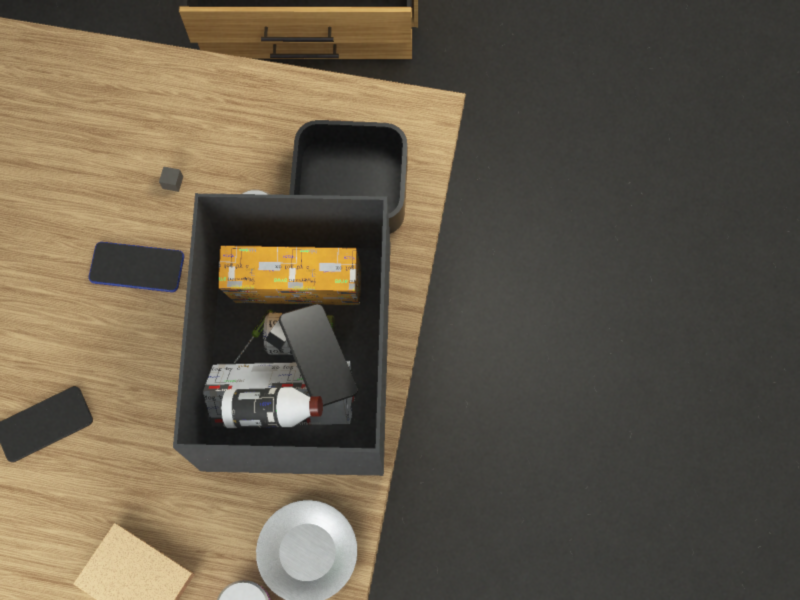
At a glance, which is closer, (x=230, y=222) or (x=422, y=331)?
(x=230, y=222)

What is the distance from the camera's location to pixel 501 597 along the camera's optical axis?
2346mm

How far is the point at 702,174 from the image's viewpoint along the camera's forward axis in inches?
103.60

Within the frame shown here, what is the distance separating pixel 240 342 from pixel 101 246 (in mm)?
303

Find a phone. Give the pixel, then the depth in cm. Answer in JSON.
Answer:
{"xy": [44, 424], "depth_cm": 185.0}

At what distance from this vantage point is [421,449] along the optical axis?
2.443 metres

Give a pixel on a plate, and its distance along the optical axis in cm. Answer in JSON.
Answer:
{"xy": [306, 551], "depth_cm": 178.5}

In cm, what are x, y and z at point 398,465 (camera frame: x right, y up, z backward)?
(-0.3, -36.1, -243.3)

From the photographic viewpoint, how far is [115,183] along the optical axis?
198.9 cm

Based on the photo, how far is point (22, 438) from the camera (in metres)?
1.843

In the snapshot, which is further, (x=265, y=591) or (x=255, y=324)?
(x=255, y=324)

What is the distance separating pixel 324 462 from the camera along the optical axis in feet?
5.615

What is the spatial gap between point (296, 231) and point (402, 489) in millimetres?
777

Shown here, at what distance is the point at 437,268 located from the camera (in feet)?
8.432

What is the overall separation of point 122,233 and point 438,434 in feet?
2.821

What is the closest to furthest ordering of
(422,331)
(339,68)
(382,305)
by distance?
(382,305), (422,331), (339,68)

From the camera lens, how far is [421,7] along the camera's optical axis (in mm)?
2779

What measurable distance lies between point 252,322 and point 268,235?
151mm

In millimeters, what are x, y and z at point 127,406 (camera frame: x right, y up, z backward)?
(-455, -178, -1865)
